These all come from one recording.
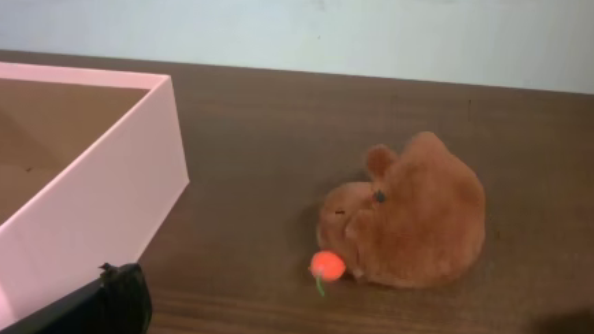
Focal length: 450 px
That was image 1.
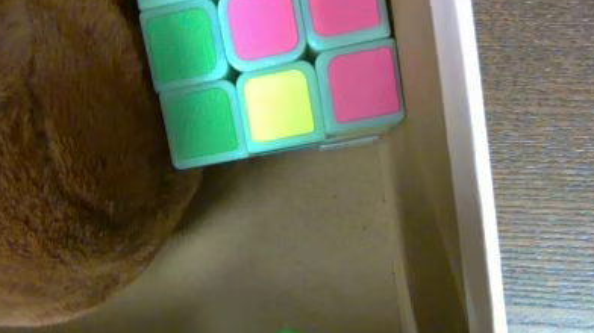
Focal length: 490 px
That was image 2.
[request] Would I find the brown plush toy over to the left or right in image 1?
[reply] right
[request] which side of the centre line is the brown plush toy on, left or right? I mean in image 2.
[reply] left
